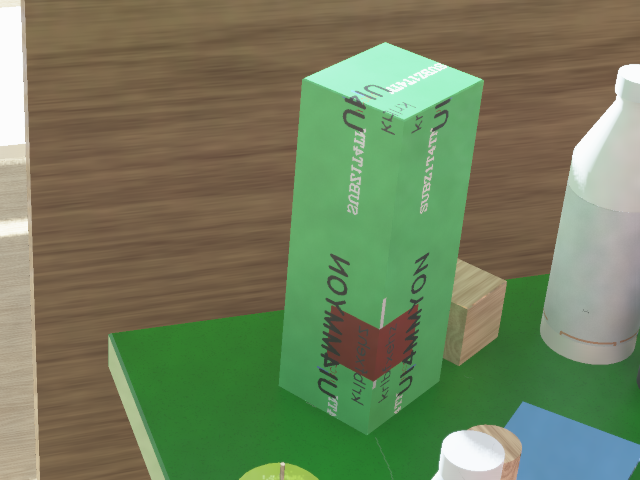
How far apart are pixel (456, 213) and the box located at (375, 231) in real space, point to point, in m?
roughly 0.07 meters

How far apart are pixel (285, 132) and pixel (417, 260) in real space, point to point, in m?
roughly 0.39 meters

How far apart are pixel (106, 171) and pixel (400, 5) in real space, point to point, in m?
roughly 0.28 meters

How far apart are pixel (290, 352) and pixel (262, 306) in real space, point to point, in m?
roughly 0.40 meters

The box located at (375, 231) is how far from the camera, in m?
roughly 0.82 meters

